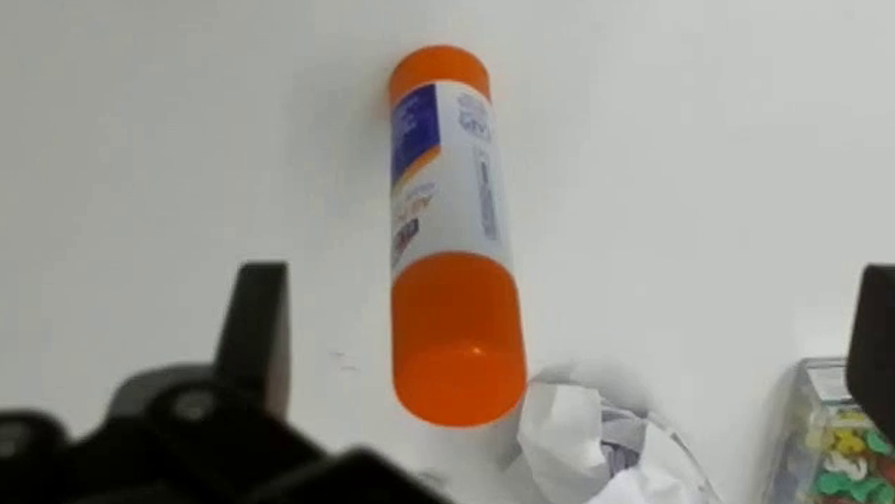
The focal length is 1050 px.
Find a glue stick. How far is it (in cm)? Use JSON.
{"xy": [458, 347], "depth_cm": 20.0}
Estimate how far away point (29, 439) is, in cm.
10.7
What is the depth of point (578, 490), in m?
0.333
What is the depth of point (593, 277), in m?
0.329
